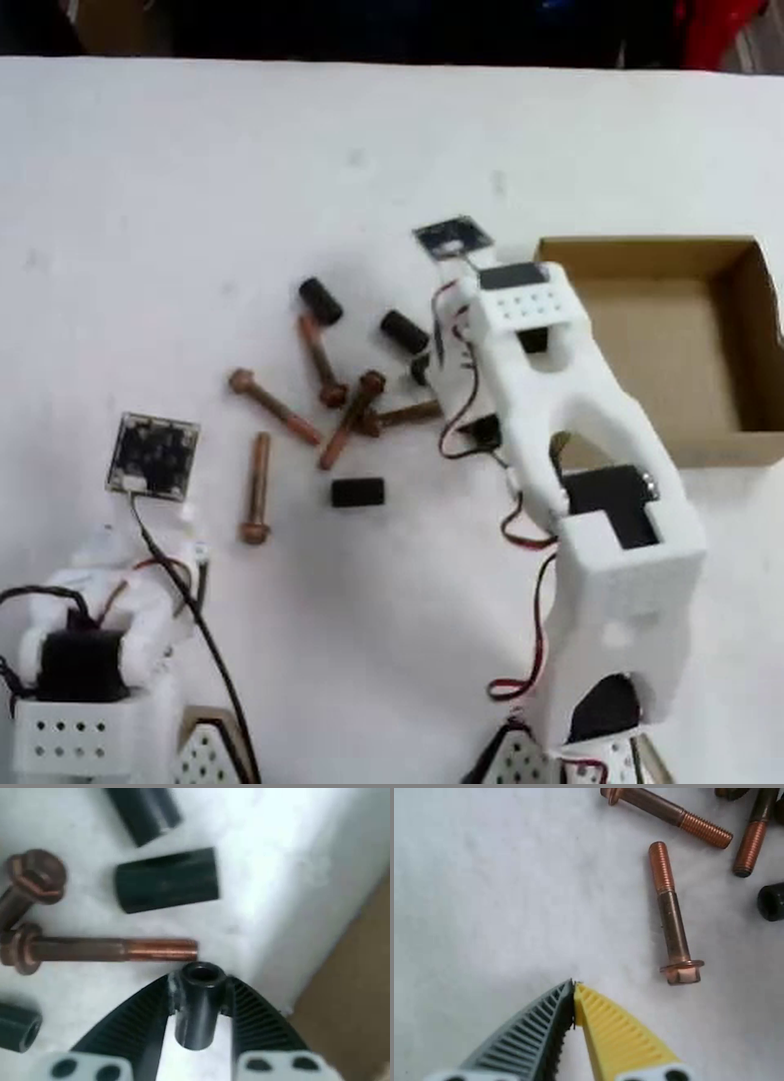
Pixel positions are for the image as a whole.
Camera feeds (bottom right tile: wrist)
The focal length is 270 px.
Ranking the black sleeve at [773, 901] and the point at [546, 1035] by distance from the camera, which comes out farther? The black sleeve at [773, 901].
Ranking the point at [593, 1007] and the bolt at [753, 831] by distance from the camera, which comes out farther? The bolt at [753, 831].
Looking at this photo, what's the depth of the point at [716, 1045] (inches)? Its depth is about 5.5 inches.
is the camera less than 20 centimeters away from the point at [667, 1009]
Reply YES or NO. YES
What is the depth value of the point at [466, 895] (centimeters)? Somewhere near 17.1 centimeters.
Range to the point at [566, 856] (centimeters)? Estimated at 16.8 centimeters.
